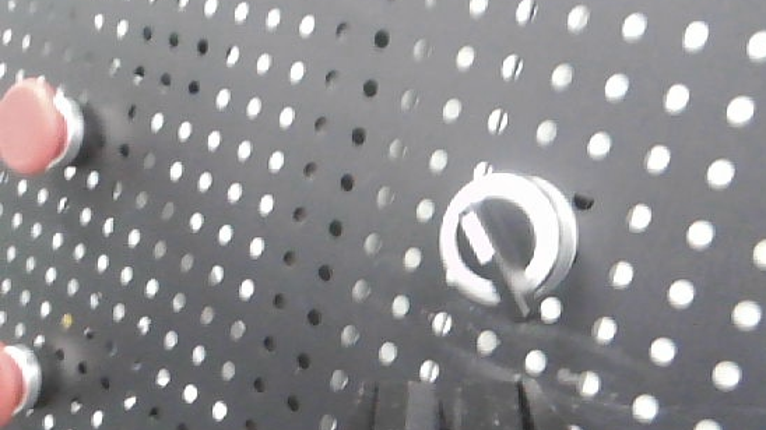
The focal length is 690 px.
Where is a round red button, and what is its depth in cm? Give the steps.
Pixel: (32, 123)
Edge pixels: (33, 78), (33, 173)
Size in pixels = 173 - 78 = 95 px
Actual size ≈ 3.8 cm
Distance from the camera = focal length · actual size / size in pixels = 690 · 3.8 / 95 = 27.6 cm
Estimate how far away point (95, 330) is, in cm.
30.5
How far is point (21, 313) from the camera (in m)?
0.327
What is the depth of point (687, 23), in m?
0.186
